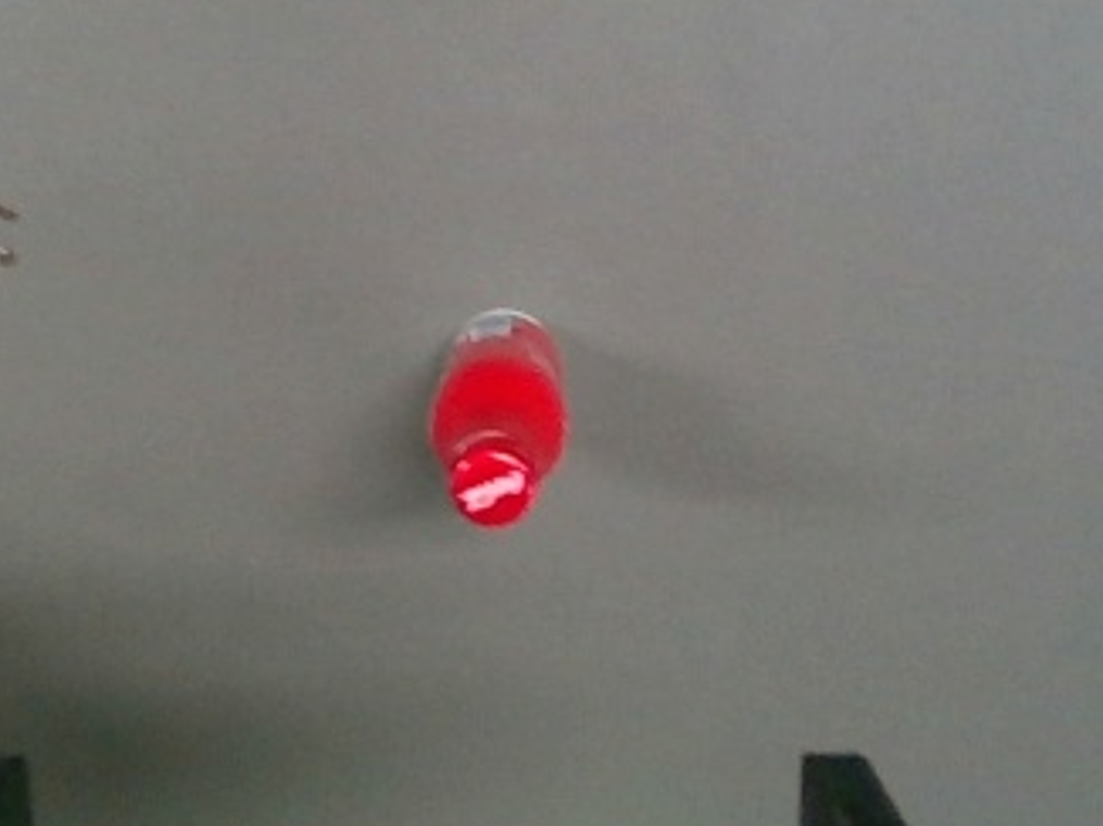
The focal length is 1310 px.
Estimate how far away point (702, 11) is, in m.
0.57
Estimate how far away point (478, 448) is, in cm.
42.3
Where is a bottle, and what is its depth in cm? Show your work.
Location: (499, 414)
Opposite edges: (431, 419), (566, 419)
Span in the image = 566 - 431 = 135 px
Real span ≈ 4.9 cm
Depth = focal length * real span / span in the image = 1310 * 4.9 / 135 = 47.5 cm
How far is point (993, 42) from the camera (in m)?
0.57
